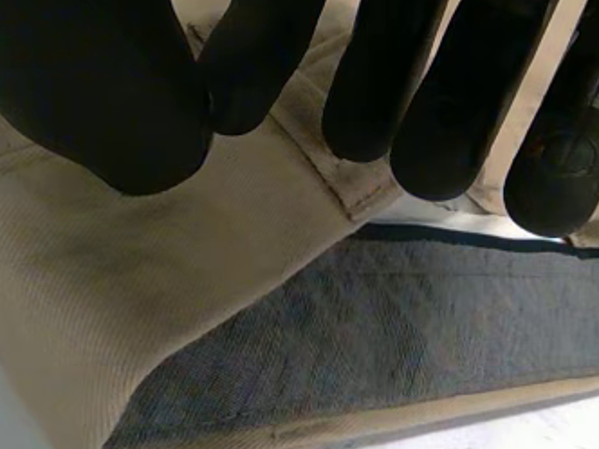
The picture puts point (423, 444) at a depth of 5.8 inches.
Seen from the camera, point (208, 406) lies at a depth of 4.8 inches.
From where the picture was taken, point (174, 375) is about 4.8 inches away.
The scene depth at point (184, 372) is 4.8 inches.
